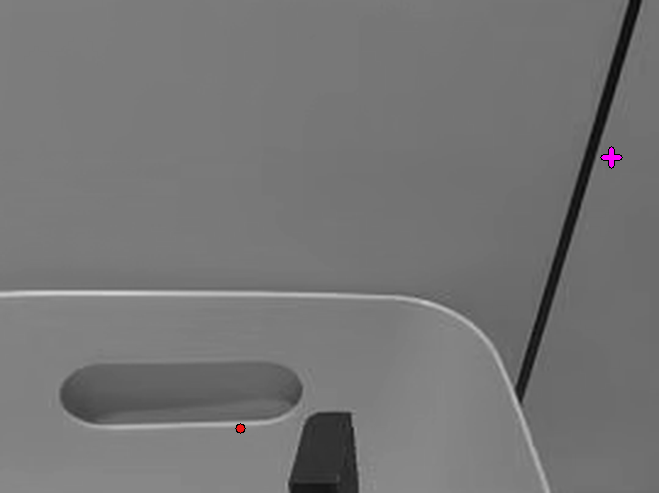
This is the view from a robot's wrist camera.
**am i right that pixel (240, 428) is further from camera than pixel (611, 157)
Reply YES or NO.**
YES

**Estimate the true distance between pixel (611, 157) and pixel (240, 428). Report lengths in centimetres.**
16.5cm

